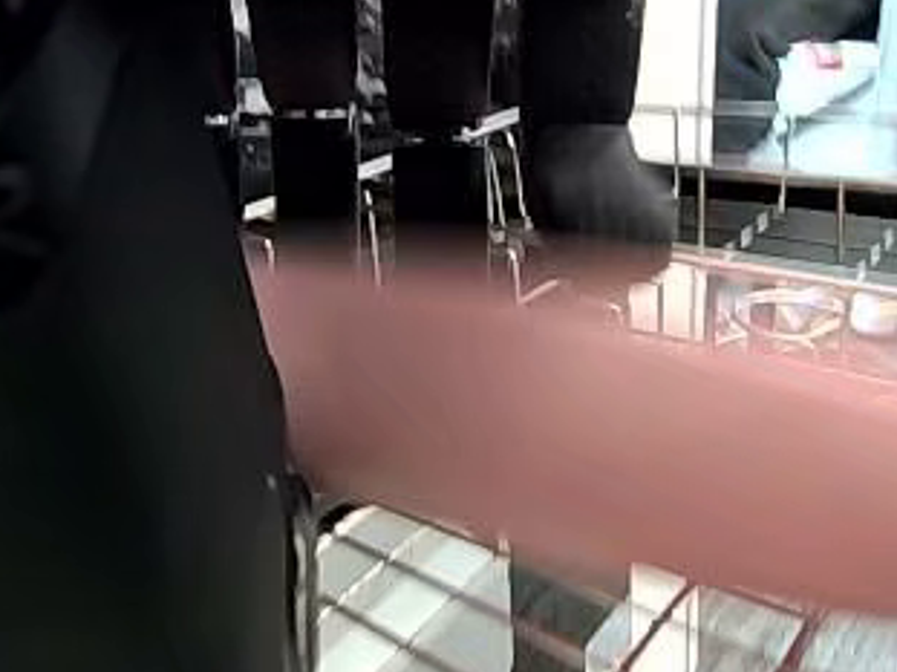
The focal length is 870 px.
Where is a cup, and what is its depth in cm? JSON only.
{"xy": [696, 448], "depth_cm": 10.8}
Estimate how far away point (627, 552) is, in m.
0.103
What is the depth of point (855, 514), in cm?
10.6
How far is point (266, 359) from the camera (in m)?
0.080
